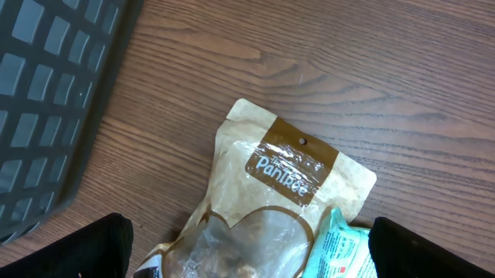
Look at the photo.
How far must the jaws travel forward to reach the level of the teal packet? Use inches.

approximately 3 inches

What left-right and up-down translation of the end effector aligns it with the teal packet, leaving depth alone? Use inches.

3 inches right / 4 inches down

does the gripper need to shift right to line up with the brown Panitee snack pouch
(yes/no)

yes

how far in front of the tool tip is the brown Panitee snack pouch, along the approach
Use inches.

approximately 5 inches

